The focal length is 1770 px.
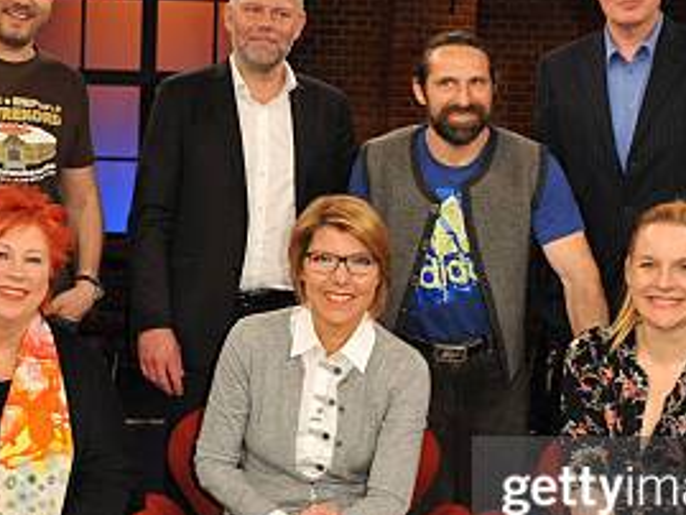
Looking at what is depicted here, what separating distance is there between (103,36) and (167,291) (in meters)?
7.66

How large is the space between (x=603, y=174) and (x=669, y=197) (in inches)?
6.7

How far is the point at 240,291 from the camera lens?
4.46 meters

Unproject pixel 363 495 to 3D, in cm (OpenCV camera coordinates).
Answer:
(4, 52, 388)

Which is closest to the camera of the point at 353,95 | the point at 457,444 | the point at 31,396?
the point at 31,396

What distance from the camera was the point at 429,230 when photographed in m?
4.23

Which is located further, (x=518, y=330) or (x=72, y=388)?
(x=518, y=330)

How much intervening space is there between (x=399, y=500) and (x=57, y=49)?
27.8 ft

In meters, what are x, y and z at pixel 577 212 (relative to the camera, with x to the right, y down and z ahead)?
(0.57, -0.11, 4.29)

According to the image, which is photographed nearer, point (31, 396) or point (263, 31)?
point (31, 396)

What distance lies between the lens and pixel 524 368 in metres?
4.39

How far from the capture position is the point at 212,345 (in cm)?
445

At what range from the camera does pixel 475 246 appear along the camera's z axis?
423 cm

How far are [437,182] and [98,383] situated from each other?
3.50 feet

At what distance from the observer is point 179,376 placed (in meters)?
4.41

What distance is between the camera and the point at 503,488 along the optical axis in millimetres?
4173

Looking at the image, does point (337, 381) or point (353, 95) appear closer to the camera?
point (337, 381)

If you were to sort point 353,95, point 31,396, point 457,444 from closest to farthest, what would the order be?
point 31,396, point 457,444, point 353,95

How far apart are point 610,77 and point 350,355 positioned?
1047 mm

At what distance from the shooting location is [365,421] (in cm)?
388

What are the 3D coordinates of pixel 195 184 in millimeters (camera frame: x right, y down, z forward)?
(-372, -182, 4460)

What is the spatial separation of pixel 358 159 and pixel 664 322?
1076 mm

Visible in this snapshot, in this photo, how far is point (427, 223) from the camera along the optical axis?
4.23 metres
